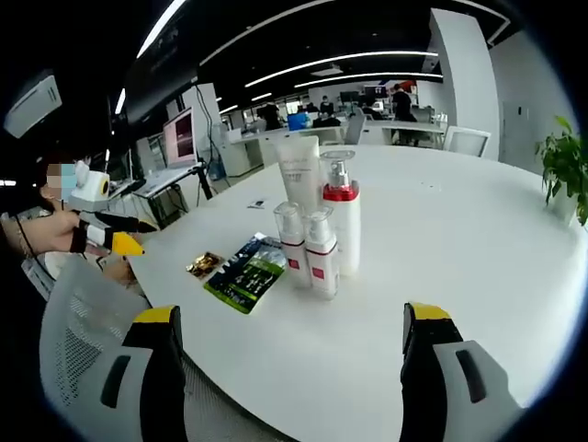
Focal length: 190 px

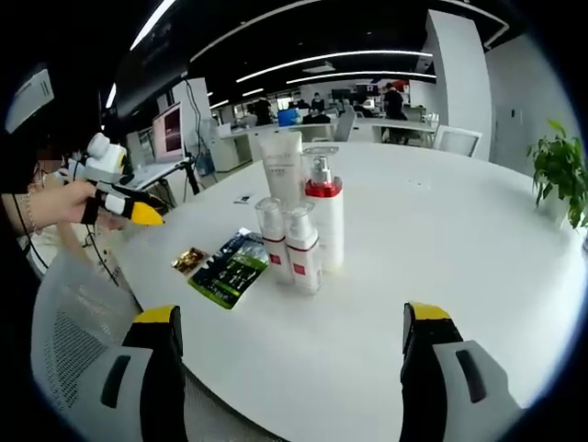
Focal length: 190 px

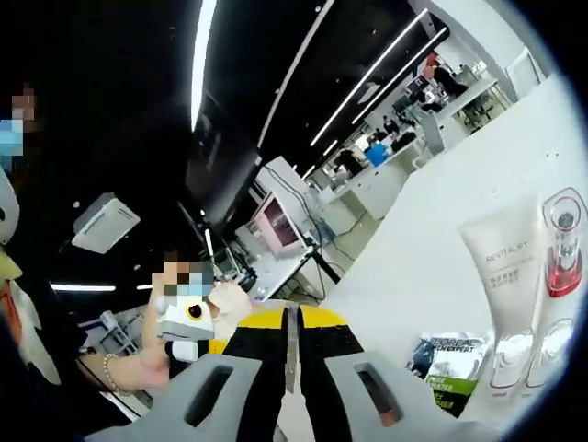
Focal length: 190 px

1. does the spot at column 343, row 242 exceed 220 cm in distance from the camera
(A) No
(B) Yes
B
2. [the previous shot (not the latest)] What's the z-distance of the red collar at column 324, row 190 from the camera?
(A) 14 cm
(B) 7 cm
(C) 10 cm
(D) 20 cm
D
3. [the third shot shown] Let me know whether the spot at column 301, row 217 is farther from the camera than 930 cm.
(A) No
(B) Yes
A
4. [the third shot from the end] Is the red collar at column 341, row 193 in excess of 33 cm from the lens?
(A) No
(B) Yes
A
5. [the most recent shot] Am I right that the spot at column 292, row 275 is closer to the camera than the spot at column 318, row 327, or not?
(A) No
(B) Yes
A
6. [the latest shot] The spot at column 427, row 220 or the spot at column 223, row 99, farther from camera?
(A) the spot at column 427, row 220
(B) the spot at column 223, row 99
B
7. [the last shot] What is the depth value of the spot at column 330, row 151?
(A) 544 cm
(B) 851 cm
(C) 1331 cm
A
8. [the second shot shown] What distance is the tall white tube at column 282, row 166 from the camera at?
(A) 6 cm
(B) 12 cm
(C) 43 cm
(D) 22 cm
D
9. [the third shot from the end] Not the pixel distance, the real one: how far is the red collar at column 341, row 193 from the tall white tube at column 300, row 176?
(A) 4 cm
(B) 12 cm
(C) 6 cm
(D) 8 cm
C
